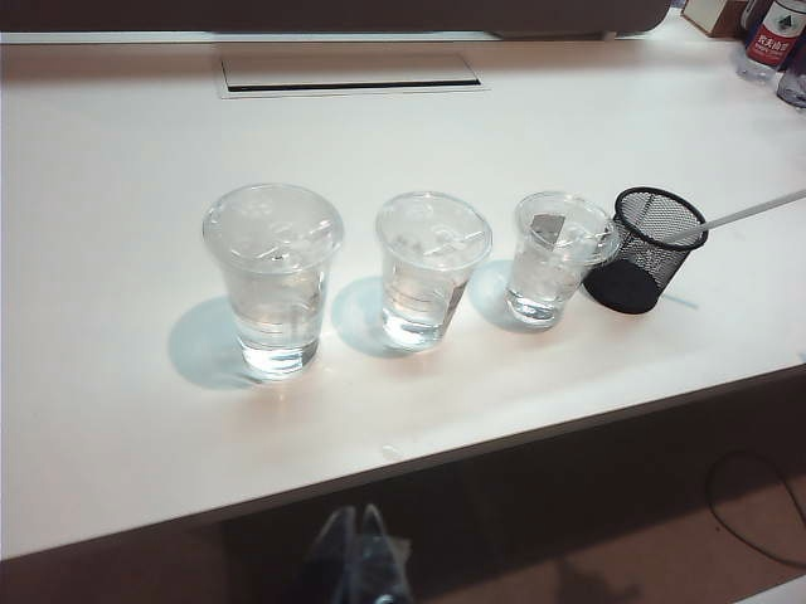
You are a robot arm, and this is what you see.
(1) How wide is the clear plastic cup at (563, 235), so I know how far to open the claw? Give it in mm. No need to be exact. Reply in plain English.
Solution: Around 74mm, I'd say.
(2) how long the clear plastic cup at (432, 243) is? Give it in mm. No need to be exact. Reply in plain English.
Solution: 137mm end to end.
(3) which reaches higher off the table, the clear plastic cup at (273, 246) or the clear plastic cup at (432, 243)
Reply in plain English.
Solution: It's the clear plastic cup at (273, 246).
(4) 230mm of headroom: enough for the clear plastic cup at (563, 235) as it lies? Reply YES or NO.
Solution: YES
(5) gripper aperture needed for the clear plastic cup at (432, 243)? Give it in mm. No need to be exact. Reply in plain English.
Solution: Best guess: 75mm.
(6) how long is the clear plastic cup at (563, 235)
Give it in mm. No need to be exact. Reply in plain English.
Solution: About 124mm.
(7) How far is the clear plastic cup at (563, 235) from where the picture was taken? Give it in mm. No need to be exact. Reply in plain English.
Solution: I'd estimate 521mm.
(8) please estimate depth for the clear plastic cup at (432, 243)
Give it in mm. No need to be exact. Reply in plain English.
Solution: The clear plastic cup at (432, 243) sits about 452mm away.
